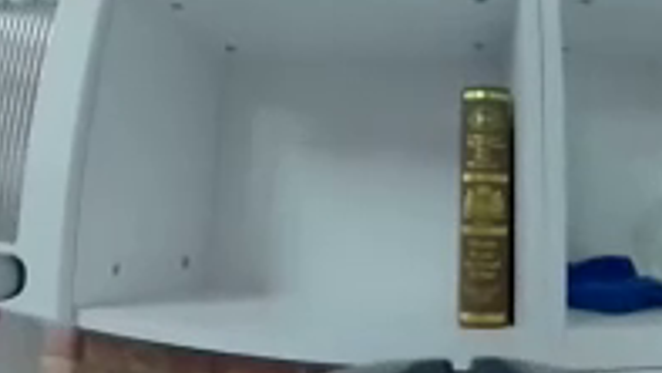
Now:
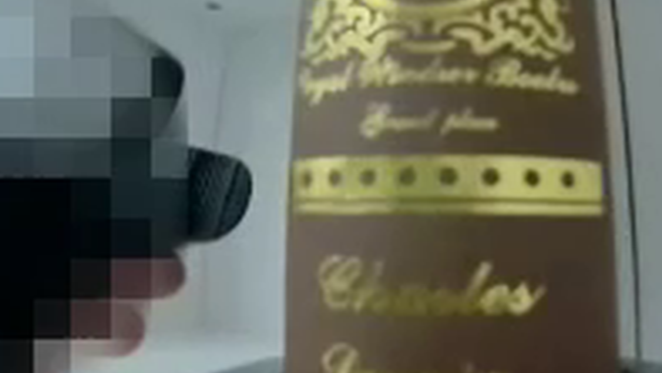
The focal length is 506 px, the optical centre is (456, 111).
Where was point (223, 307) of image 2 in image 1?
[232, 274]
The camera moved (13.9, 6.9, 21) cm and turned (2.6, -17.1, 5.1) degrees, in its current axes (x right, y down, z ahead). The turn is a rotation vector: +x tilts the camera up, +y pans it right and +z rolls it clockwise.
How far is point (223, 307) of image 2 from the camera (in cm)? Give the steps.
In image 1: (232, 274)
Lens distortion: too large to triangulate
Depth ≈ 43.1 cm
